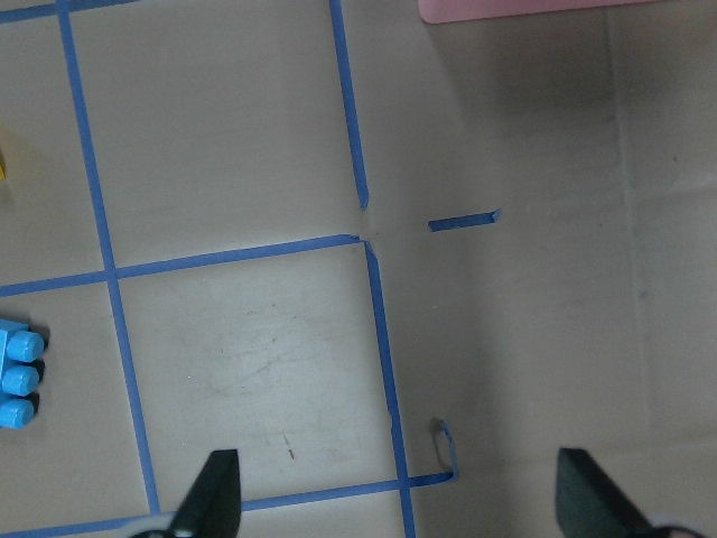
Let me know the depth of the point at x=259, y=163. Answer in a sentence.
In this image, the depth of the point at x=259, y=163 is roughly 47 cm.

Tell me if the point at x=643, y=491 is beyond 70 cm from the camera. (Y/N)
N

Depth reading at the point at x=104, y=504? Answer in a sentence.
The range from the camera to the point at x=104, y=504 is 50 cm.

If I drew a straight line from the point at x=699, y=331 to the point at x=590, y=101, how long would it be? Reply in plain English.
Straight-line distance, the point at x=699, y=331 to the point at x=590, y=101: 24 cm.

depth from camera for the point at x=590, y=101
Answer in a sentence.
The distance from the camera to the point at x=590, y=101 is 47 cm.

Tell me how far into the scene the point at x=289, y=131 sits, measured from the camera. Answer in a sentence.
Relative to the camera, the point at x=289, y=131 sits at a depth of 47 cm.

